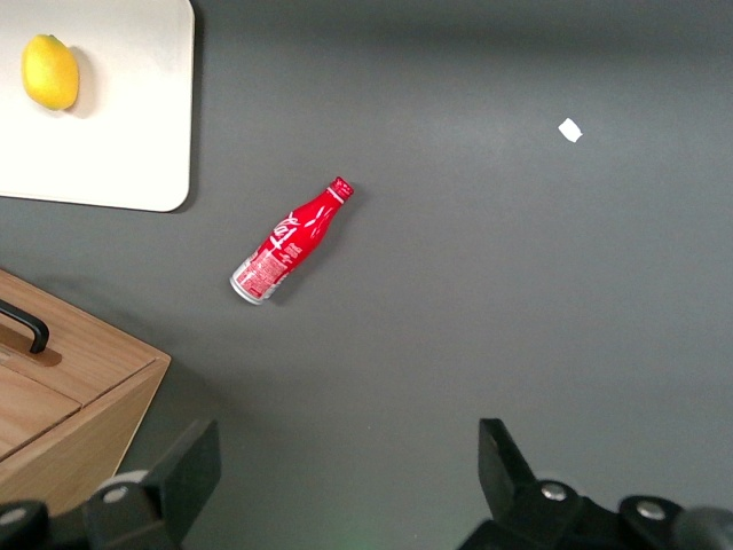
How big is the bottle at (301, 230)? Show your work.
Actual size ≈ 18.4 cm
Edges: (241, 294), (346, 183)
Size in pixels = √((346 - 241)² + (294 - 183)²) = 153 px
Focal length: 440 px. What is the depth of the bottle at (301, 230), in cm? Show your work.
Distance = focal length × actual size / size in pixels = 440 × 18.4 / 153 = 52.9 cm
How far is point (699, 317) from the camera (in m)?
0.590
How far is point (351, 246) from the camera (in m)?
0.574
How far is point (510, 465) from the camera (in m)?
0.107
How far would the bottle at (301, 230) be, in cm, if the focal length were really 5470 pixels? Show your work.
Distance = focal length × actual size / size in pixels = 5470 × 18.4 / 153 = 657.8 cm
